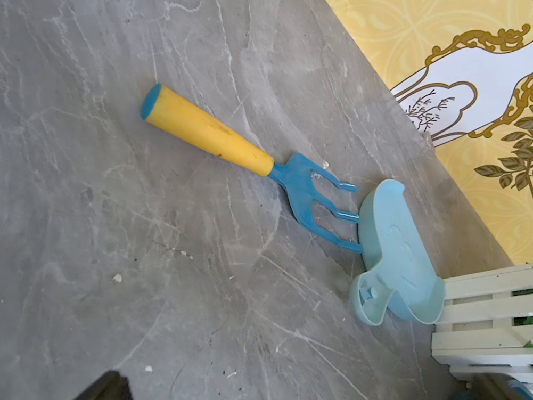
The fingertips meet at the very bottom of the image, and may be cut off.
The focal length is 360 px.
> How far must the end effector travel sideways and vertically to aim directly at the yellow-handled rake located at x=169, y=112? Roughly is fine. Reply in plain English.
The alignment correction needed for the yellow-handled rake located at x=169, y=112 in the gripper's own frame is 3 inches left and 1 inch up.
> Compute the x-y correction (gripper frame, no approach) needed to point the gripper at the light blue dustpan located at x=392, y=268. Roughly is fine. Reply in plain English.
The in-plane displacement from the gripper axis to the light blue dustpan located at x=392, y=268 amounts to 4 inches right and 6 inches down.
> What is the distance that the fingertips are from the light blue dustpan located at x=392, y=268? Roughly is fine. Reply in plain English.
The gap between the jaw tips and the light blue dustpan located at x=392, y=268 is about 12 inches.
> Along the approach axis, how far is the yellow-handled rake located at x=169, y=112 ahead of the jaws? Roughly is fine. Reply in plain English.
Looking down the gripper's axis, the fingertips are behind the yellow-handled rake located at x=169, y=112 by 7 inches.
